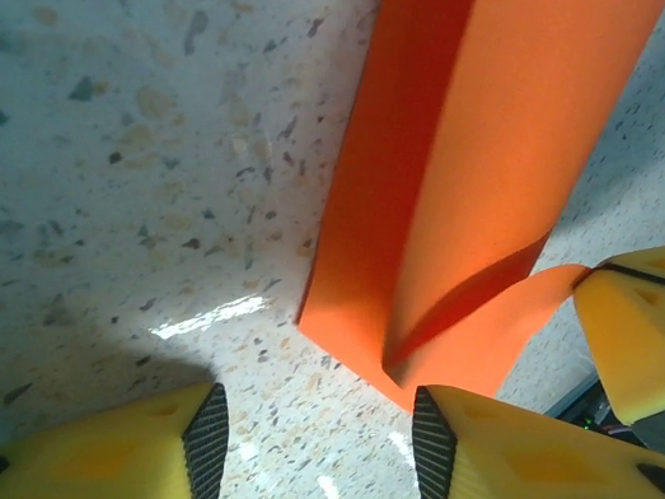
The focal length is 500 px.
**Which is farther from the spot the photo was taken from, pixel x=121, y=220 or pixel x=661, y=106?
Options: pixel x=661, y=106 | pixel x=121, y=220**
pixel x=661, y=106

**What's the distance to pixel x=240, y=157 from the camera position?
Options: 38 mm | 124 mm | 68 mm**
68 mm

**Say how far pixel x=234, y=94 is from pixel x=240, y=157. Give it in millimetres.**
9 mm

